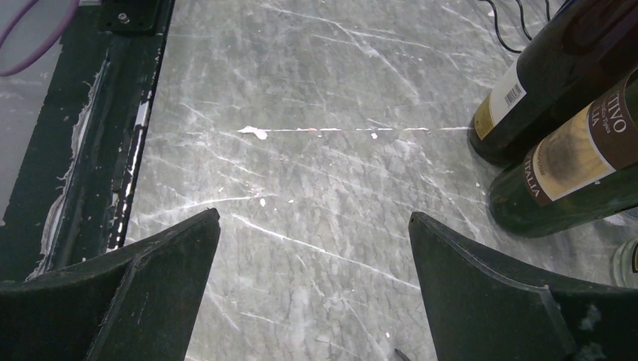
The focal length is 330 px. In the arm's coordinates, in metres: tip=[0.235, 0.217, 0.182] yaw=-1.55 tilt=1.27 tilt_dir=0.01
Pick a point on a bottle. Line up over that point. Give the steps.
Bottle: at (570, 186)
Going straight down, the gripper lands at: (314, 270)
Gap right in the picture: about 0.181 m
Gap up in the picture: about 0.044 m
Picture right, in the arm's axes = (cos(yaw), sin(yaw)) = (cos(-1.55), sin(-1.55)) = (0.021, -1.000)
Picture up, in the arm's axes = (-sin(yaw), cos(yaw)) = (1.000, 0.021)
Move = gap right * picture right + gap up * picture up = 0.181 * (0.021, -1.000) + 0.044 * (1.000, 0.021) = (0.048, -0.180) m
Goal = tip + move = (0.235, 0.217) + (0.048, -0.180) = (0.283, 0.037) m
Distance to move = sqrt(0.048^2 + (-0.180)^2) = 0.186 m
Lined up before the move (within 0.02 m)? 0.186 >= 0.02, so no
